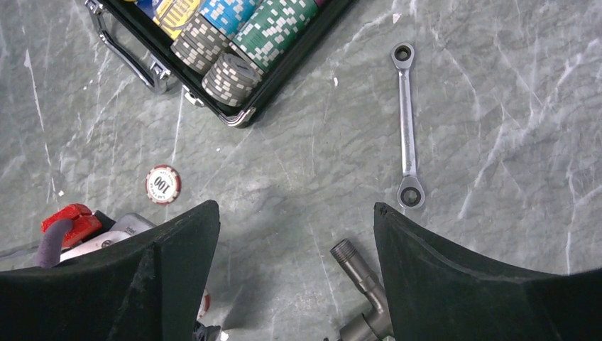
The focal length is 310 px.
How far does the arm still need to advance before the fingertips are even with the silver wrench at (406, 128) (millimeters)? About 111 millimeters.
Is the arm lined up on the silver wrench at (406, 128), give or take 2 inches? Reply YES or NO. NO
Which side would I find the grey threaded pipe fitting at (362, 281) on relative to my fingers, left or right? Right for the grey threaded pipe fitting at (362, 281).
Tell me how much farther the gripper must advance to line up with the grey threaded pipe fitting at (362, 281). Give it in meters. About 0.011 meters along the axis.
